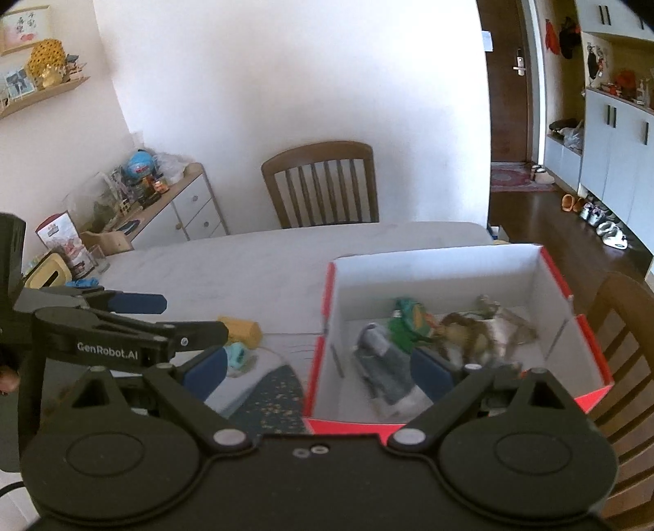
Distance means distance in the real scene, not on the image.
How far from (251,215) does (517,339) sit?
1.34 metres

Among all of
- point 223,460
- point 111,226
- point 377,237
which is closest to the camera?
point 223,460

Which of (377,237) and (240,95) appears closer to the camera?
(377,237)

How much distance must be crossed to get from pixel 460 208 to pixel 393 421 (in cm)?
124.6

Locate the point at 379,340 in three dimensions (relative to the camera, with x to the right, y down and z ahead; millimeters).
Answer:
(65, 68, 323)

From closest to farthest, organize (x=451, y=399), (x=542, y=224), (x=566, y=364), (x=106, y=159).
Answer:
(x=451, y=399), (x=566, y=364), (x=106, y=159), (x=542, y=224)

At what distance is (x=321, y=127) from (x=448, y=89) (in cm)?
55.0

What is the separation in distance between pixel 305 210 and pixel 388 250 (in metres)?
0.84

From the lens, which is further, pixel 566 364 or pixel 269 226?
pixel 269 226

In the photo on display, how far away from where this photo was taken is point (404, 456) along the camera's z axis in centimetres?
5.1

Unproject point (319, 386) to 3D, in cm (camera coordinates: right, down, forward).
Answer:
(0.0, 9.6, 25.6)

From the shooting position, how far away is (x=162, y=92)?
1067 millimetres

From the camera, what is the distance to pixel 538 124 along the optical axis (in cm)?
204.5

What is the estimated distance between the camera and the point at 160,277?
662 mm

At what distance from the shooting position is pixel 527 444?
4.5cm

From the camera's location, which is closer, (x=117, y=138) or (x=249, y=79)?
(x=249, y=79)

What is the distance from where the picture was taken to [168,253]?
752 mm

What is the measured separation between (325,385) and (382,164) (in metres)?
1.14

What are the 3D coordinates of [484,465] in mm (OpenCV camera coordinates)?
(31, 35, 43)

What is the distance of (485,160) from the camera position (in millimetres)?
1117

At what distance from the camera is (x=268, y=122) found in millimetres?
1153

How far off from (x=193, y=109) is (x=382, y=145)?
0.85 m

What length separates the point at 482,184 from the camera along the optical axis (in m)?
1.19
